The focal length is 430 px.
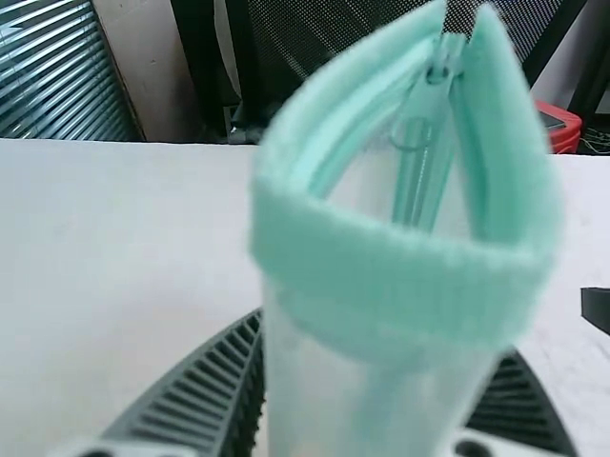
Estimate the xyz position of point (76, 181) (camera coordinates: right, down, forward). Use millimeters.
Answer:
(-229, -49, 433)

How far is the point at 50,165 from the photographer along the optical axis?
0.46m

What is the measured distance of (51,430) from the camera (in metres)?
0.24

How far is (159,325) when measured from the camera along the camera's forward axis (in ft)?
0.96

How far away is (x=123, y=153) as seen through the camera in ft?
1.56

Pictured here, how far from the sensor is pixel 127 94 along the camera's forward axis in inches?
40.62

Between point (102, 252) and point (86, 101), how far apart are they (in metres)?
0.74

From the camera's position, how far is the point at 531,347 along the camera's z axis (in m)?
0.28

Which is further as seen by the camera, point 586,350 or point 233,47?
point 233,47

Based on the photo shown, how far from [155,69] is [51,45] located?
1.036ft

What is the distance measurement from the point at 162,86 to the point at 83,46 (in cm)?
26.2

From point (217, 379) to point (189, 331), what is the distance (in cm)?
20.6

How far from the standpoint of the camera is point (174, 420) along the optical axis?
8.3 centimetres

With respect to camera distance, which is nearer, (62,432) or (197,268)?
(62,432)

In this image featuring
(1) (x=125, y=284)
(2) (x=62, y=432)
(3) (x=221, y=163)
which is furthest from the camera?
(3) (x=221, y=163)

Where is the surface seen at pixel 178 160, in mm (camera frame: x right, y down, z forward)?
(-137, -75, 465)

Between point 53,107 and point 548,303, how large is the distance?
3.025 ft

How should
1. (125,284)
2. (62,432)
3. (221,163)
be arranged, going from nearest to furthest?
(62,432)
(125,284)
(221,163)

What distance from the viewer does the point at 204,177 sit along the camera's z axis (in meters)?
0.44

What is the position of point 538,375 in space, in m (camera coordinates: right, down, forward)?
(0.144, 0.089, 0.266)

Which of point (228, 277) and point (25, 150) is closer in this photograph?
point (228, 277)

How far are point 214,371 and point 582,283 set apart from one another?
1.081 ft

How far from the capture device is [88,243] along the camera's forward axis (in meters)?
0.36
